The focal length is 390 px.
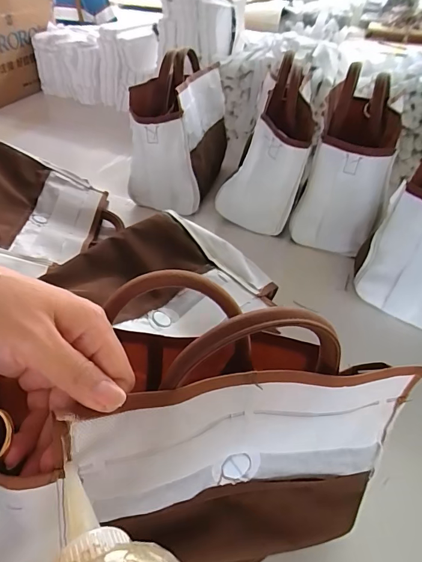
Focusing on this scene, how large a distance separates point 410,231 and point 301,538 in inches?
13.94

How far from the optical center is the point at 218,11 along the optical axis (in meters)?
0.844

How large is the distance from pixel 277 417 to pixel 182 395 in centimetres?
7.6

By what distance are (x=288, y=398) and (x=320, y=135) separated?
0.406 metres

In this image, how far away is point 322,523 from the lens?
28.5 cm

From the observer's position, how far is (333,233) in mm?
609

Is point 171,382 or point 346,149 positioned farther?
point 346,149

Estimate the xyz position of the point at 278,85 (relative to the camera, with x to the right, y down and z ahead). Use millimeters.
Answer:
(101, -294, 596)

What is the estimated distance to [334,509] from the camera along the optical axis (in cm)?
28.6

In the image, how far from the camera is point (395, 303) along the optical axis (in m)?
0.519

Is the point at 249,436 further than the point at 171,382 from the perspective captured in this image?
Yes

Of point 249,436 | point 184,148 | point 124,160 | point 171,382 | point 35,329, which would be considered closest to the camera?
point 35,329

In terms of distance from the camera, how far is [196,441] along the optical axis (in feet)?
0.762

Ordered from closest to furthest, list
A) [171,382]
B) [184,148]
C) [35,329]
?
1. [35,329]
2. [171,382]
3. [184,148]

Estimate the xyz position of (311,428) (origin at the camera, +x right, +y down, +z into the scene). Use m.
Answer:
(0.068, 0.100, 0.264)

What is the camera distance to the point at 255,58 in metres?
0.807

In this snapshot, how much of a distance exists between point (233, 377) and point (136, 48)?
38.19 inches

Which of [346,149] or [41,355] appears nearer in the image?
[41,355]

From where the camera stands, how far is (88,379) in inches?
7.89

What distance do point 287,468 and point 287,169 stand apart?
422 mm

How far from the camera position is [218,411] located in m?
0.237

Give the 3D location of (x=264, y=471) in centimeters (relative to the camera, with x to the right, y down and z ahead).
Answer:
(3.8, 13.6, 27.6)

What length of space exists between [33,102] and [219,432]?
1.128 meters
